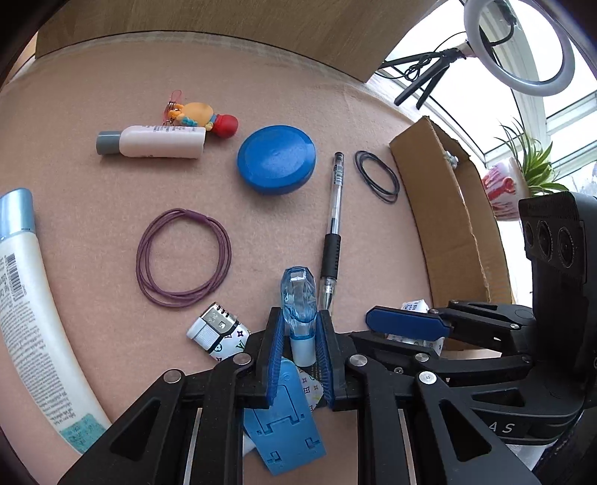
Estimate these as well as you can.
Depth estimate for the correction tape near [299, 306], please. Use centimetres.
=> Roughly 11.5 centimetres.
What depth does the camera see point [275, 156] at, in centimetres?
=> The camera is 13.1 centimetres from point [275, 156].
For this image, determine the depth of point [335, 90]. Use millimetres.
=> It's about 232 millimetres away.
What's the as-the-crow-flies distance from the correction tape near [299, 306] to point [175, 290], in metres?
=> It's about 0.065 metres.
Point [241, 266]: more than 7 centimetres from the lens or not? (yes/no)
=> Yes
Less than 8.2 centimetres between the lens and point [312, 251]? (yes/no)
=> No
